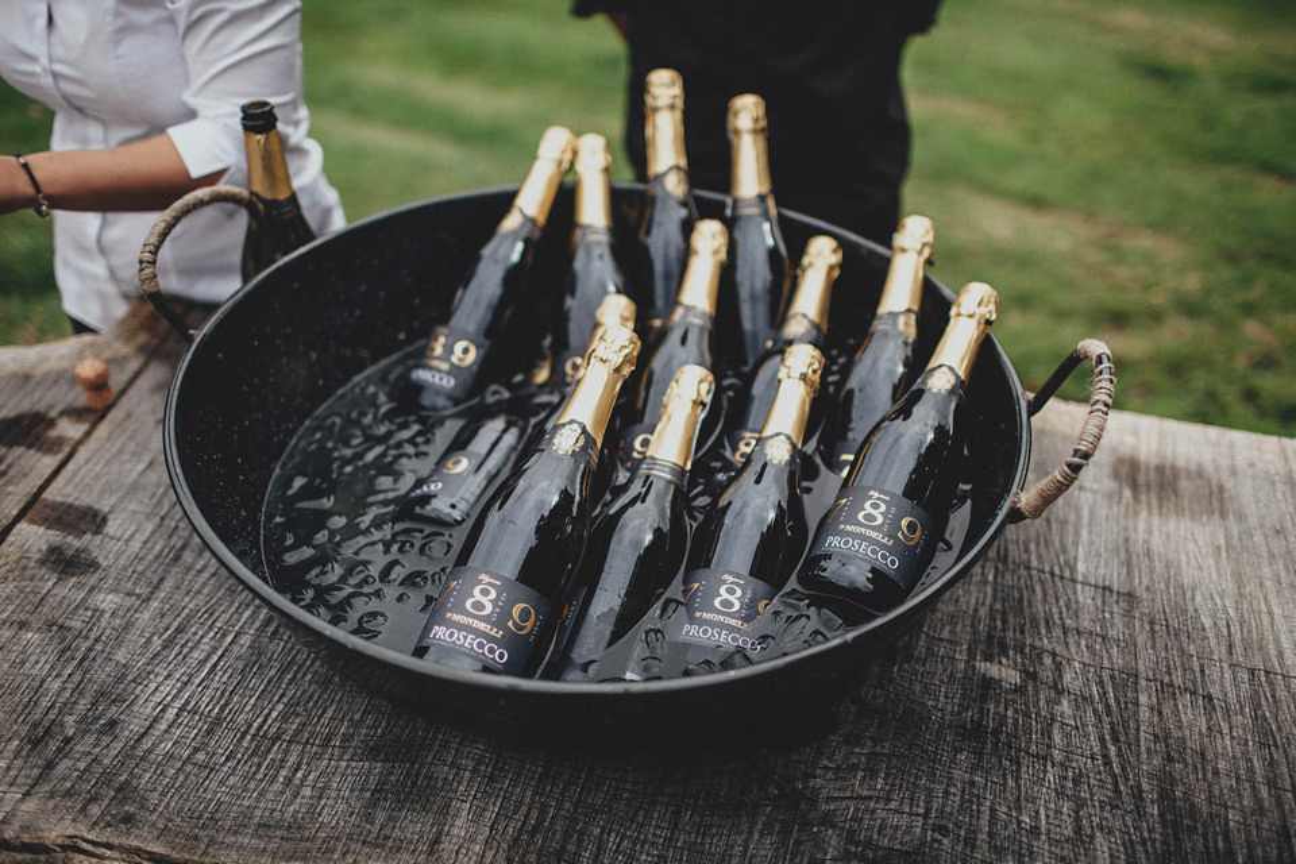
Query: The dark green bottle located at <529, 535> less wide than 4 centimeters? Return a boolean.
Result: false
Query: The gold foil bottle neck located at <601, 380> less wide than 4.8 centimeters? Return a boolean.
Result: true
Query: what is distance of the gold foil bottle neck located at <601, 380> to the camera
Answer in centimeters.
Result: Roughly 74.0 centimeters.
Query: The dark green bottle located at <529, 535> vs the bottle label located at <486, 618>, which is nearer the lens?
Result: The bottle label is in front.
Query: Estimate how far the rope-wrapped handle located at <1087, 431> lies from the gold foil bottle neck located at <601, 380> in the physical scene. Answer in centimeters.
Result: Close to 35.4 centimeters.
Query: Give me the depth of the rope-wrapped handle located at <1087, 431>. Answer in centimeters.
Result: Looks like 58.2 centimeters.
